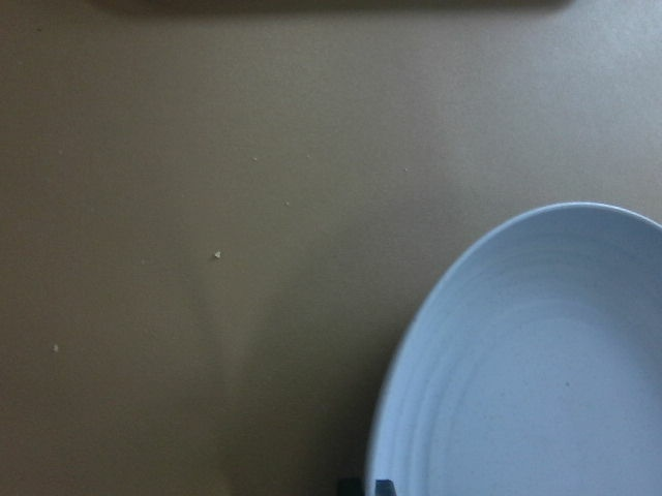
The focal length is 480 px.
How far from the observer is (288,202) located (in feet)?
0.66

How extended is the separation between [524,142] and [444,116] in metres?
0.05

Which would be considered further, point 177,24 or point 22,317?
point 177,24

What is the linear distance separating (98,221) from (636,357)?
0.788 ft

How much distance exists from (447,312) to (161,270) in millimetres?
109

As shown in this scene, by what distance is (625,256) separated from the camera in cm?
21.3

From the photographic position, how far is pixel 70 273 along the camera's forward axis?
169 millimetres

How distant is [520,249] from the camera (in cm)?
19.6

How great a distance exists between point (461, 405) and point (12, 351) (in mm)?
163

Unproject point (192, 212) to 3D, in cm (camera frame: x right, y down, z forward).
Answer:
(-5.4, -1.5, 18.7)

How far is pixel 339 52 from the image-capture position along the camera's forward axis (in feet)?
0.73

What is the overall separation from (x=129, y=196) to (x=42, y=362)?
2.54 inches

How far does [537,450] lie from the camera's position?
201 millimetres

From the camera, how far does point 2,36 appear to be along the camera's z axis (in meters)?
0.18

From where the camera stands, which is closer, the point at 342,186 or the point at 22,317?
the point at 22,317

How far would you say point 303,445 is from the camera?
0.18 m

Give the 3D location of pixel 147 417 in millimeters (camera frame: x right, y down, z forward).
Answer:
(-64, 58, 168)

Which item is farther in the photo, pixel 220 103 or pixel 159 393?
pixel 220 103

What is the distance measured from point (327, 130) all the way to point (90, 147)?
0.313ft

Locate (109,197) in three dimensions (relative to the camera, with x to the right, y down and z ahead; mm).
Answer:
(-82, -20, 178)

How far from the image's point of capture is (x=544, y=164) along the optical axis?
0.25 metres
